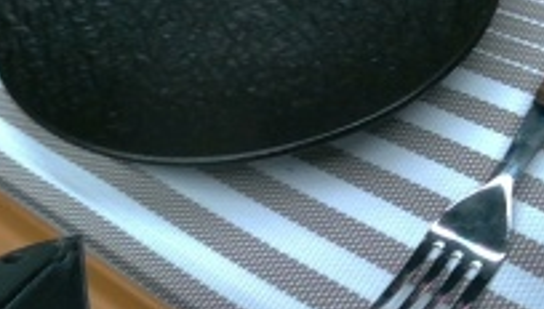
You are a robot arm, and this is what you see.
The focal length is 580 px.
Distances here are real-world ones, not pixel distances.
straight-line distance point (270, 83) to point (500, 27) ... 10 cm
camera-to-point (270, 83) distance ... 22 cm
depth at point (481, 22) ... 20 cm
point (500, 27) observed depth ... 24 cm
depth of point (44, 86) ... 23 cm
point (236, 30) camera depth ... 25 cm
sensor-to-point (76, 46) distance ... 25 cm
